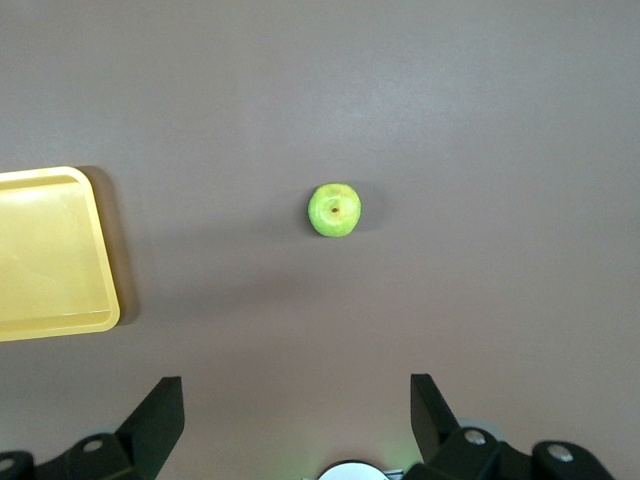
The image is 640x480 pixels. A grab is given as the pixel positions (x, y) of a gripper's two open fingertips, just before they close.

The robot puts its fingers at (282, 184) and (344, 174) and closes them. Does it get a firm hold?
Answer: No

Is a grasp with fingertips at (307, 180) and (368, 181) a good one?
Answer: No

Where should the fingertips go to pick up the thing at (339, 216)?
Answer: [[303, 212], [365, 205]]

